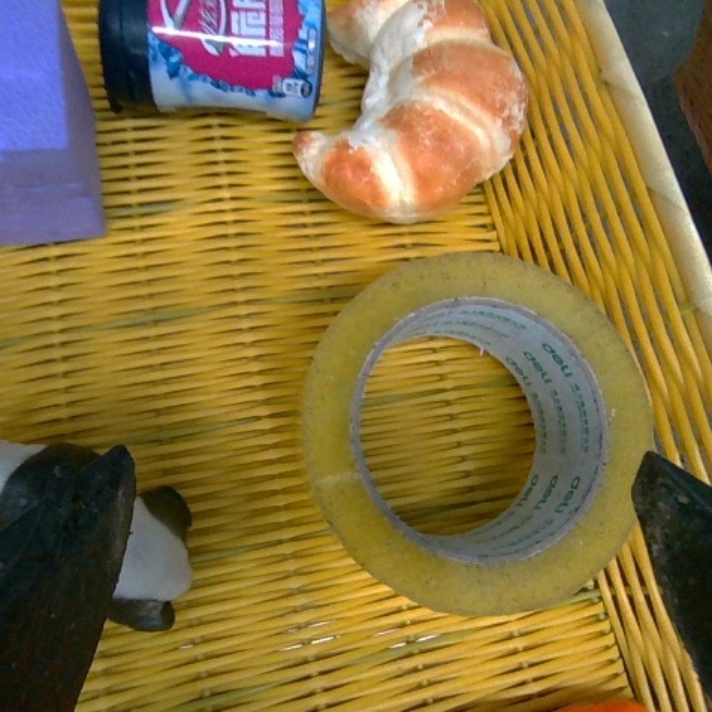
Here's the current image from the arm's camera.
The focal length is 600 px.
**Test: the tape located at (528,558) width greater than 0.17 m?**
No

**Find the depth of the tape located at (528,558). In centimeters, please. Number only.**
17.5

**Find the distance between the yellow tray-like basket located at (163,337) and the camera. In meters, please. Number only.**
0.225

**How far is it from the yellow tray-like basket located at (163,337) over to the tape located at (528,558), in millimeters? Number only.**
147

